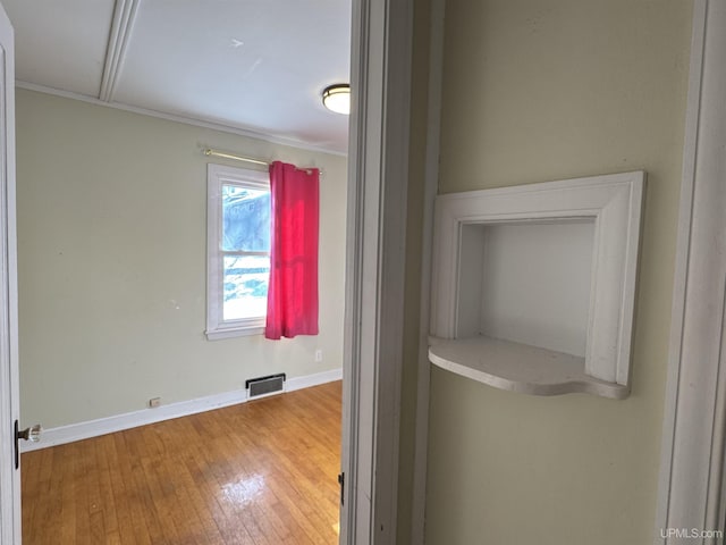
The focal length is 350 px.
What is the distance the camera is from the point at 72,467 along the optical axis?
2.31m

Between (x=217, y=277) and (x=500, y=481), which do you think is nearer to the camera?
(x=500, y=481)

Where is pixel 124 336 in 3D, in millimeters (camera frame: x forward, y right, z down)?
(2762, -1882, 505)

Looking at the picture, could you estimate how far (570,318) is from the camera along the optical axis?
706mm

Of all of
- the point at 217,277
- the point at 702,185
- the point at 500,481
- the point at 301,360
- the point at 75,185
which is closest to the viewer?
the point at 702,185

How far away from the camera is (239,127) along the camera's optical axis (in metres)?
3.12

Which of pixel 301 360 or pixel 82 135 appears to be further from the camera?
pixel 301 360

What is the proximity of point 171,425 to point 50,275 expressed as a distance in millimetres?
1451

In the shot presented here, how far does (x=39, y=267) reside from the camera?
242 cm

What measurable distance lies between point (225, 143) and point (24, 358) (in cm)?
218

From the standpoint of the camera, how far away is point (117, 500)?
203 cm

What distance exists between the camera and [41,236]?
242 centimetres

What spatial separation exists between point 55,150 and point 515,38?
301cm

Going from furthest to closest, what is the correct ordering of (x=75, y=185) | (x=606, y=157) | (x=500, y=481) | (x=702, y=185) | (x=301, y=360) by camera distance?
(x=301, y=360) → (x=75, y=185) → (x=500, y=481) → (x=606, y=157) → (x=702, y=185)

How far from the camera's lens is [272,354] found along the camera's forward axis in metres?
3.57

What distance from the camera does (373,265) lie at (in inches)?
31.3

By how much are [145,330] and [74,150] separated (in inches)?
55.9

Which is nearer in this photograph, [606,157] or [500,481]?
[606,157]

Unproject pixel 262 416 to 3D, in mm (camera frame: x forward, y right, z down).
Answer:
(3121, -894, 1278)

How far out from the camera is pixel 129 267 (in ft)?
9.05

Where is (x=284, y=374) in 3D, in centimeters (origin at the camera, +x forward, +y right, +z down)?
(364, -82, 105)

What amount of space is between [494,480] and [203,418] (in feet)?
9.58

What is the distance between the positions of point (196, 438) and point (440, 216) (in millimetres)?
2760
